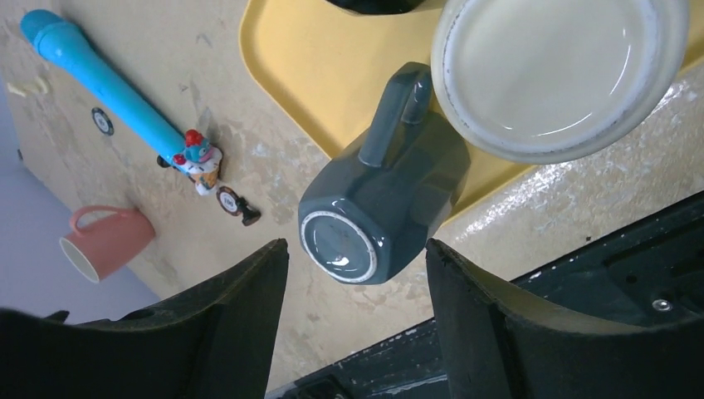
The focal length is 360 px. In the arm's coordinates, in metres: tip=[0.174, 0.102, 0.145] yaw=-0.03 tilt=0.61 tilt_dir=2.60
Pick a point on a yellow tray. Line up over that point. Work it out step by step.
Yellow tray: pixel (324, 54)
Spot straight below the gripper: (402, 216)
Gap right in the picture ≈ -0.108 m
Gap up in the picture ≈ 0.058 m
Picture right, in the arm's axes = (cos(yaw), sin(yaw)) = (cos(-0.03), sin(-0.03)) = (1.000, -0.030)
Picture up, in the arm's axes = (-sin(yaw), cos(yaw)) = (0.030, 1.000)
Move = gap right * picture right + gap up * picture up = -0.108 * (1.000, -0.030) + 0.058 * (0.030, 1.000) = (-0.106, 0.061) m
Goal = tip + move = (0.174, 0.102) + (-0.106, 0.061) = (0.068, 0.163) m
Distance to move = sqrt((-0.106)^2 + 0.061^2) = 0.122 m
Lined up before moving (within 0.02 m)? 0.122 >= 0.02, so no
